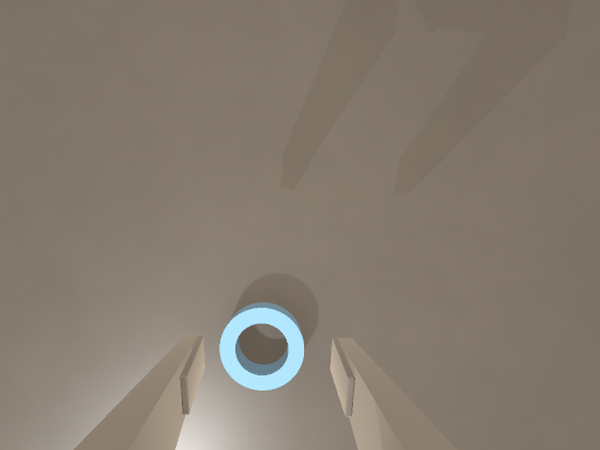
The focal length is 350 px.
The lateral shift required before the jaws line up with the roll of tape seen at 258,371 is 0.6 centimeters to the left.
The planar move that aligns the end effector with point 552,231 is 17.4 centimeters to the right and 3.9 centimeters up.
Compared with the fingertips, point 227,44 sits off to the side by 2.5 centimeters to the left.
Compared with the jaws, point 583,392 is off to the right.
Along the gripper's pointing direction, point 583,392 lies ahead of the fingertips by 6.3 centimeters.
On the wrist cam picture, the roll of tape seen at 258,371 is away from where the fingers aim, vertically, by 4.4 centimeters down.
